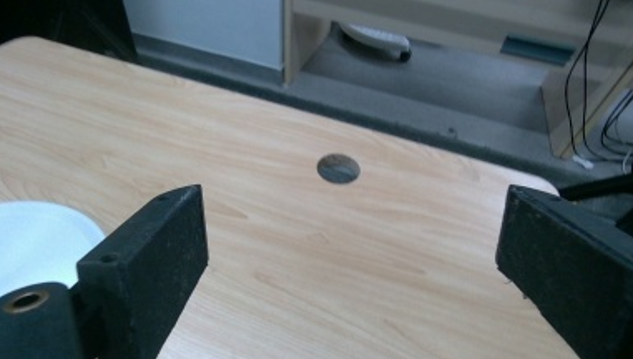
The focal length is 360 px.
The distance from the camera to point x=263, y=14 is 139 centimeters.
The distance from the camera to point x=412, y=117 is 149 centimeters.
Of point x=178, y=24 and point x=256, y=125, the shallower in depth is point x=256, y=125.
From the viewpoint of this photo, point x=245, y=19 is 143 centimeters away.
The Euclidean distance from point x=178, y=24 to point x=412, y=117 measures 107 centimeters.
